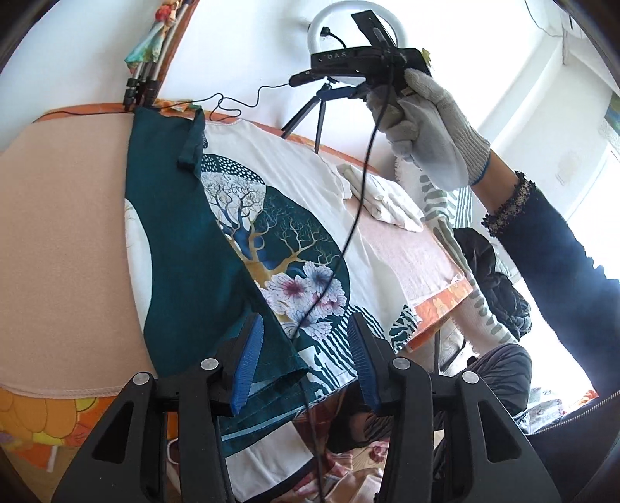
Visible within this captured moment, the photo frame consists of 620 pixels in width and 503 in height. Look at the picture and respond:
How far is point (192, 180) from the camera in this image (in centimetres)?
28.5

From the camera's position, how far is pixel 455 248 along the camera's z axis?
774 millimetres

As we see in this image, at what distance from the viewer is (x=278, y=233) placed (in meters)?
0.31

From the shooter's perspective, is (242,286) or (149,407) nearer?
(149,407)

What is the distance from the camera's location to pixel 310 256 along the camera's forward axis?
0.31 m

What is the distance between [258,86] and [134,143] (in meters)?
0.40

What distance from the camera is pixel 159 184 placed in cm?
25.2

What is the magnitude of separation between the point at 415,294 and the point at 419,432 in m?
0.39

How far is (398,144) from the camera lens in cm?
22.3

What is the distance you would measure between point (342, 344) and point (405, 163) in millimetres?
910

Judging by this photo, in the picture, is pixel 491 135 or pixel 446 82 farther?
pixel 491 135

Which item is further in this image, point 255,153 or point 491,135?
point 491,135

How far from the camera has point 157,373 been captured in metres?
0.14

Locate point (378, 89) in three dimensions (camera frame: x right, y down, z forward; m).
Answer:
(0.080, -0.188, 0.209)

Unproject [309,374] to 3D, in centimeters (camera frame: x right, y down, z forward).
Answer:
(0.2, 10.7, 19.9)

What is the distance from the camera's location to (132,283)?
0.546ft

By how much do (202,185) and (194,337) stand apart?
0.20 m
